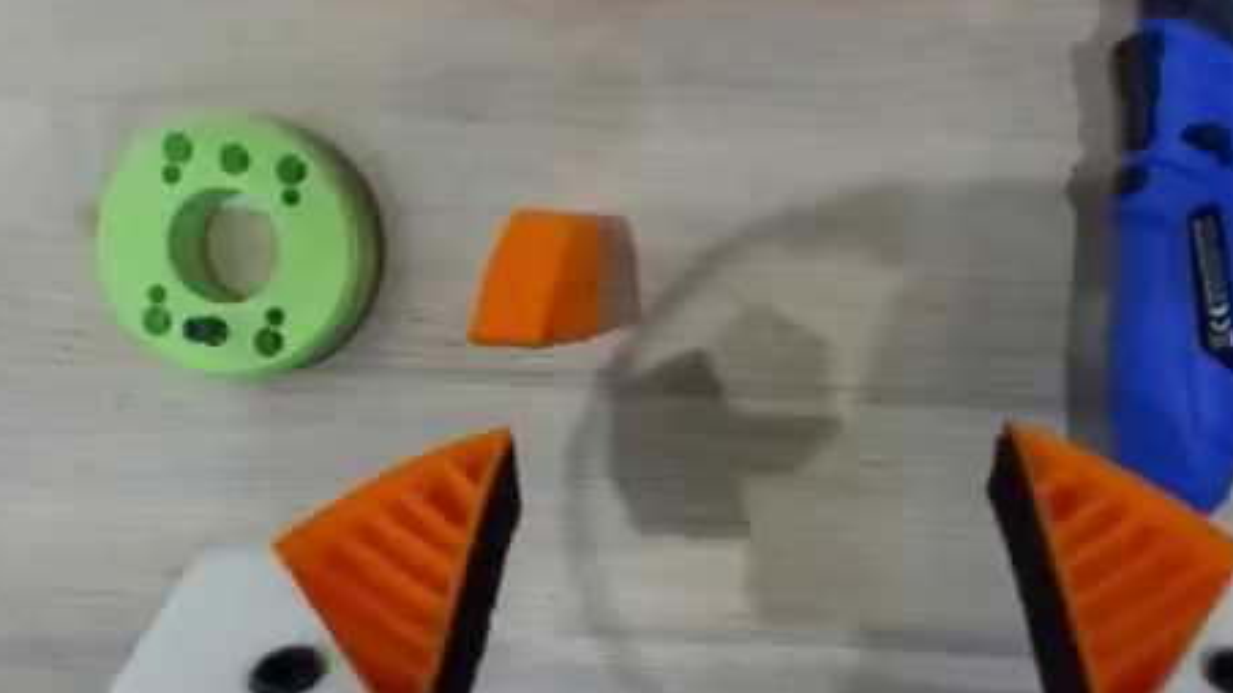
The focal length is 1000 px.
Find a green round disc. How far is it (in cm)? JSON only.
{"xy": [216, 159], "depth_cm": 32.9}
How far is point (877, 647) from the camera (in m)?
0.360
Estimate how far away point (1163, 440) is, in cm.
31.1
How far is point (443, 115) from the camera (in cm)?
34.6
